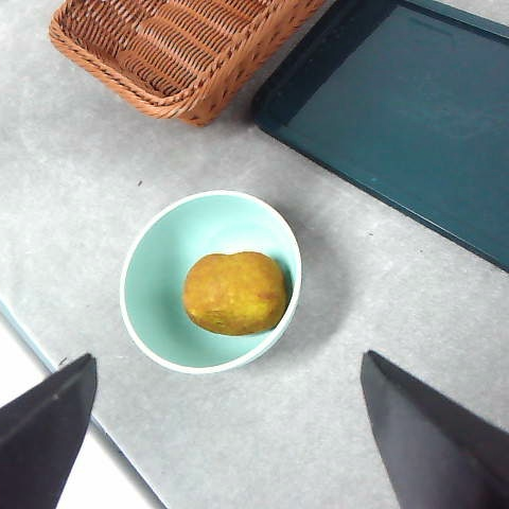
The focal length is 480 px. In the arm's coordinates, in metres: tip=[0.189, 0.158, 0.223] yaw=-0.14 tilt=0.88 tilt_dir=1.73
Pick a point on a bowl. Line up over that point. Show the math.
Bowl: pixel (159, 266)
Spot straight below the gripper: (334, 439)
Offset right in the image ≈ -0.109 m
Offset up in the image ≈ 0.114 m
Image right, in the arm's axes = (cos(yaw), sin(yaw)) = (cos(-0.14), sin(-0.14)) = (0.990, -0.140)
Image up, in the arm's axes = (-sin(yaw), cos(yaw)) = (0.140, 0.990)
Move = offset right * image right + offset up * image up = -0.109 * (0.990, -0.140) + 0.114 * (0.140, 0.990) = (-0.092, 0.128) m
Goal = tip + move = (0.189, 0.158) + (-0.092, 0.128) = (0.097, 0.286) m
Length of the move = sqrt((-0.092)^2 + 0.128^2) = 0.158 m
Lined up already (within 0.02 m)? 0.158 >= 0.02, so no
